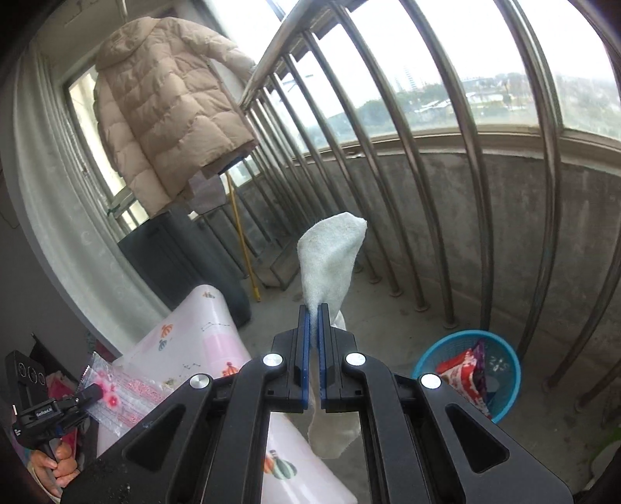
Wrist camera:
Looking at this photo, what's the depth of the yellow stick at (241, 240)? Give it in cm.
137.5 cm
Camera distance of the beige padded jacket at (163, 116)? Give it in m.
0.614 m
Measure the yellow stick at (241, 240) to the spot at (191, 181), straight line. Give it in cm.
55.8 cm
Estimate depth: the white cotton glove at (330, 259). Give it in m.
0.127 m
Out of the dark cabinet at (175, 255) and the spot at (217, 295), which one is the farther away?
The dark cabinet at (175, 255)
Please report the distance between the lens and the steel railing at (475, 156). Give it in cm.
31.0 cm
